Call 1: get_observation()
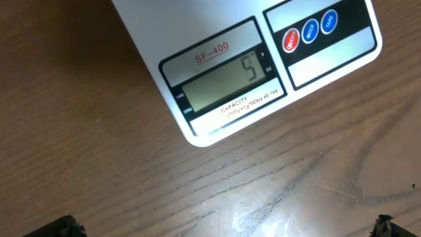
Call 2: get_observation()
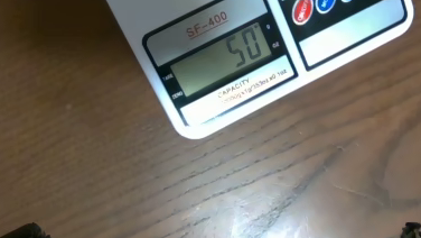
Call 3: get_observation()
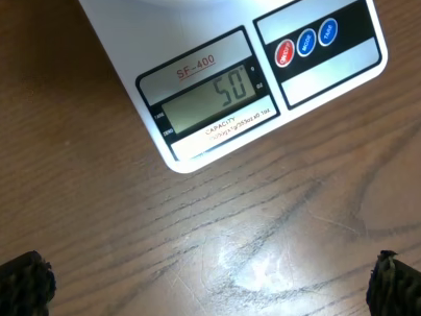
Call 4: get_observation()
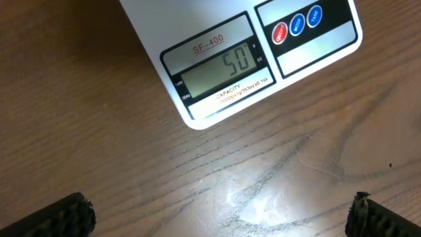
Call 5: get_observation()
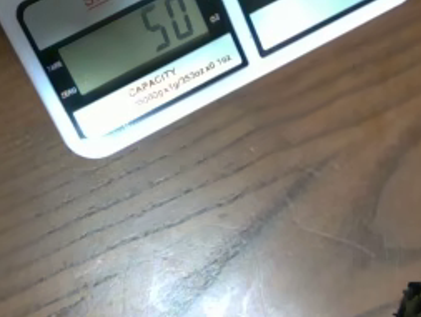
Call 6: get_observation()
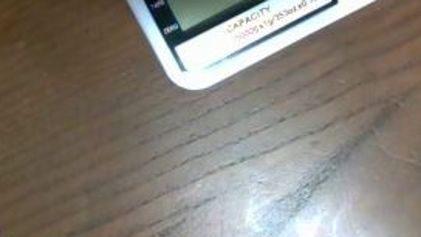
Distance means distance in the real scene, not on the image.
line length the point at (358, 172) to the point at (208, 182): 6.8 centimeters
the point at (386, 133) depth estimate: 22.4 centimeters
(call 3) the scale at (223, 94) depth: 19.1 centimeters
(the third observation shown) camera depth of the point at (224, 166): 21.6 centimeters
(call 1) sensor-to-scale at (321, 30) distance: 19.6 centimeters
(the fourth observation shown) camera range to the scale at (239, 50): 18.9 centimeters
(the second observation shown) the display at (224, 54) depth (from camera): 19.0 centimeters
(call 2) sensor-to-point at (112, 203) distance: 21.2 centimeters
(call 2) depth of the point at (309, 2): 19.1 centimeters
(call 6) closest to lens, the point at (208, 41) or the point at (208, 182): The point at (208, 41)
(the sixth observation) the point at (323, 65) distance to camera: 21.5 centimeters
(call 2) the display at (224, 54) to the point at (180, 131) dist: 4.7 centimeters
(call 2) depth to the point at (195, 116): 19.5 centimeters
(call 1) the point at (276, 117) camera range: 21.7 centimeters
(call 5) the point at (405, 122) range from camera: 24.1 centimeters
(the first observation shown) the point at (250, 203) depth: 22.0 centimeters
